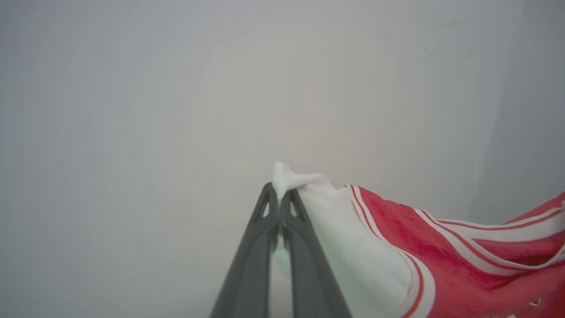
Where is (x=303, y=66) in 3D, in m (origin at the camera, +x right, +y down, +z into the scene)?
(0.041, -0.167, 0.431)

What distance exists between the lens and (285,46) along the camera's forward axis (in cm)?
41.7

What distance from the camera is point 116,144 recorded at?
14.92 inches

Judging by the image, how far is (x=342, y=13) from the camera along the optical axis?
429mm

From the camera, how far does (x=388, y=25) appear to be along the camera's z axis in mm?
455

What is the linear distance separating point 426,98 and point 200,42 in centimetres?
50.2

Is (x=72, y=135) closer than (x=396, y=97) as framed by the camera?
Yes

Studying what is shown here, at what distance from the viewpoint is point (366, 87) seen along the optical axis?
47.1 cm

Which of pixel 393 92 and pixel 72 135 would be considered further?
pixel 393 92

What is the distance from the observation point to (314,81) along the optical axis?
17.38 inches

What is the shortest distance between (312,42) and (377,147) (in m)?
0.266

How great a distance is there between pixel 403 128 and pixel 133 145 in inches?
22.18

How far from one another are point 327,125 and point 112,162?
0.415 meters

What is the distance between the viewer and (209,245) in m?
0.450

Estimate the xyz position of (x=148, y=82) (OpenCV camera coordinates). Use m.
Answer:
(-0.233, -0.120, 0.375)

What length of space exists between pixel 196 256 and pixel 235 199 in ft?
0.498

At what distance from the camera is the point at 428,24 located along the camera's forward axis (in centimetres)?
47.1

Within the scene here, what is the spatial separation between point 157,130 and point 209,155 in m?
0.102

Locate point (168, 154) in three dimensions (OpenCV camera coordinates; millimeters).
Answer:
(-210, 7, 400)

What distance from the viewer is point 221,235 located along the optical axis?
1.474ft

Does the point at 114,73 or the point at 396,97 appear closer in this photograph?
the point at 114,73
